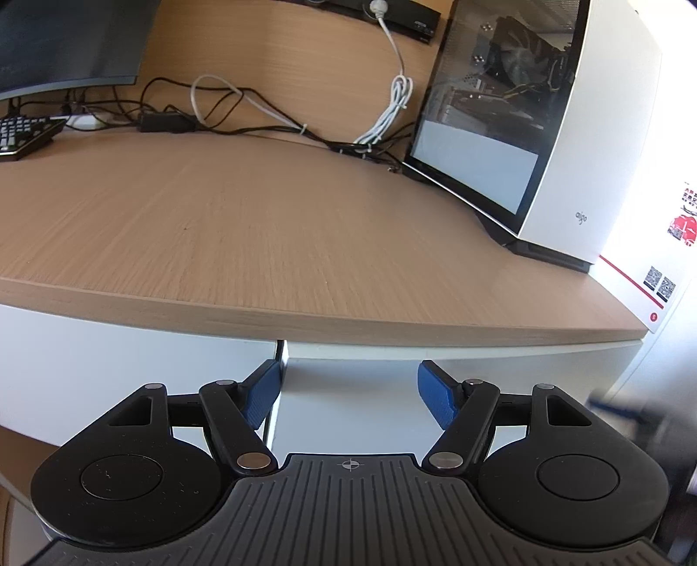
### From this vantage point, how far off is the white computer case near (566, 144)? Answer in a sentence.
The camera is separated from the white computer case near (566, 144) by 26.9 centimeters.

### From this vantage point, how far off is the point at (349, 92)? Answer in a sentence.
The camera is separated from the point at (349, 92) by 54.3 centimeters.

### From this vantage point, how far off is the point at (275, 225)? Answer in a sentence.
The camera is separated from the point at (275, 225) by 21.3 centimeters.

